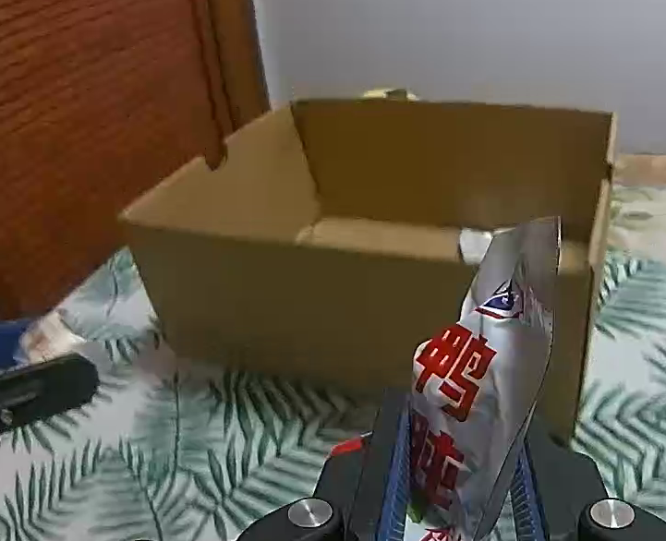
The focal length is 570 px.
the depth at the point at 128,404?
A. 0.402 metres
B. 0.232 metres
A
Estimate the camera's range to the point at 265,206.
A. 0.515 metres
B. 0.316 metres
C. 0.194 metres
A
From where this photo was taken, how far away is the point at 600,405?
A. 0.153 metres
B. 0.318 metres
B
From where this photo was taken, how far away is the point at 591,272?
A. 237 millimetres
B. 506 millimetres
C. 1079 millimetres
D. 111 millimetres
A
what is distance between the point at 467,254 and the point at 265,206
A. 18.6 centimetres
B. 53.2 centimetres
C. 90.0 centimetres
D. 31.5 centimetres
A
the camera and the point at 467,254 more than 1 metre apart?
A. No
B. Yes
A
